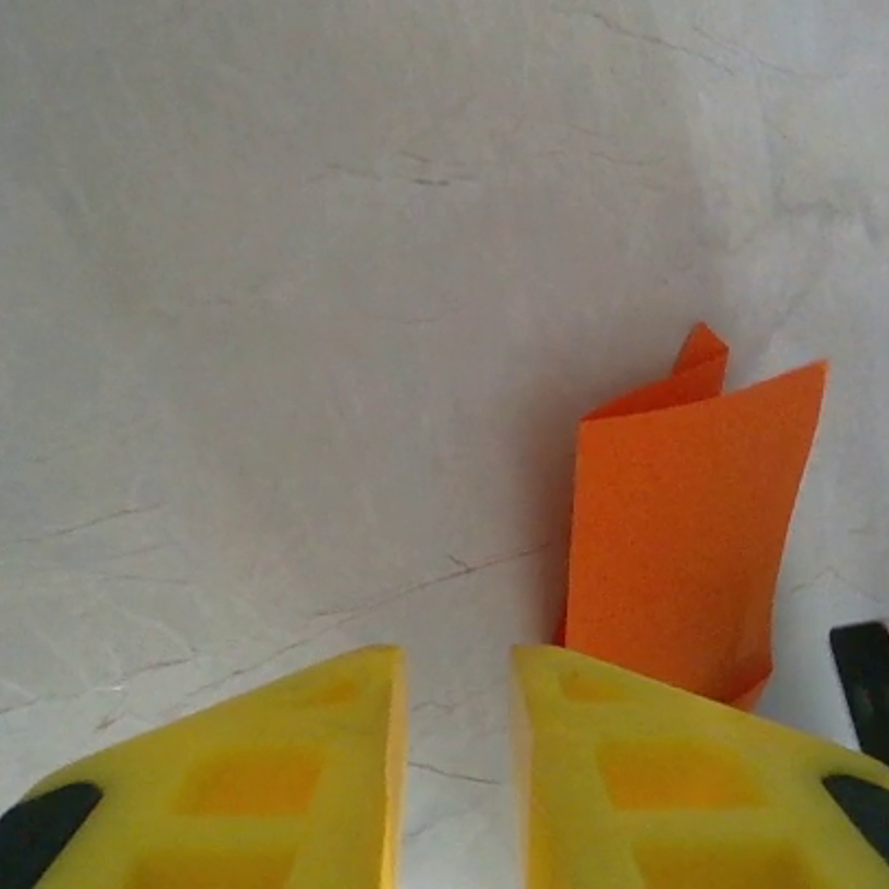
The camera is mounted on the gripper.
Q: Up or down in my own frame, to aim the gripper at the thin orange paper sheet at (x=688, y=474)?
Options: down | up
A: down
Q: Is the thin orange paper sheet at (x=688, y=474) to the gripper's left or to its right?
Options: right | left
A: right
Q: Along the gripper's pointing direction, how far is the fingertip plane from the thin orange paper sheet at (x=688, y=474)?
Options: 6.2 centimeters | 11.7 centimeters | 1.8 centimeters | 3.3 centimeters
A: 11.7 centimeters
